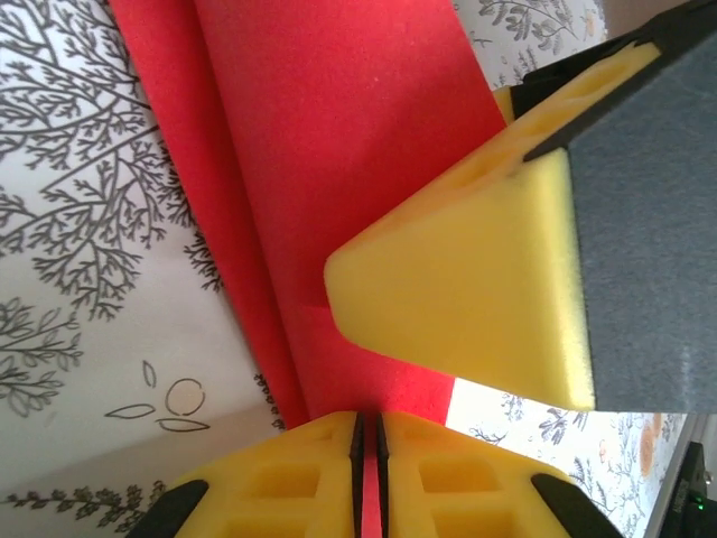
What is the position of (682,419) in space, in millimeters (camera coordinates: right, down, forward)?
(320, 150, 432)

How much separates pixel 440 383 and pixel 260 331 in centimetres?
4.3

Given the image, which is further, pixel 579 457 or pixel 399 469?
pixel 579 457

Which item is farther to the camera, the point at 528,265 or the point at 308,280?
the point at 308,280

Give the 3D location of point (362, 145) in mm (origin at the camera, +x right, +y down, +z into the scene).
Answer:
(0, -22, 79)

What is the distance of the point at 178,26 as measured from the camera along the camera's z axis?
0.266 feet

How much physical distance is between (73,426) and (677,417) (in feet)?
1.654

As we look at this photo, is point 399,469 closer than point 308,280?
Yes

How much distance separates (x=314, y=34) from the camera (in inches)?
2.86

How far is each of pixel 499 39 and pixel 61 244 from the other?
174 millimetres

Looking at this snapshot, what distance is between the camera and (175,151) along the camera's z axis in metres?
0.081

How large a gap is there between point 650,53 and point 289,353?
8.3 centimetres

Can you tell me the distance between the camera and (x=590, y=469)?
0.241m

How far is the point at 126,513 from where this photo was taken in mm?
75

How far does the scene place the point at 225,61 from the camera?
0.255 feet

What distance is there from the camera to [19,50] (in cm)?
6.6

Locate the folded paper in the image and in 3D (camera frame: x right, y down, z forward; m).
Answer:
[336,136], at (-0.005, -0.024, 0.077)

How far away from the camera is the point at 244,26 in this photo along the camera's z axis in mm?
75
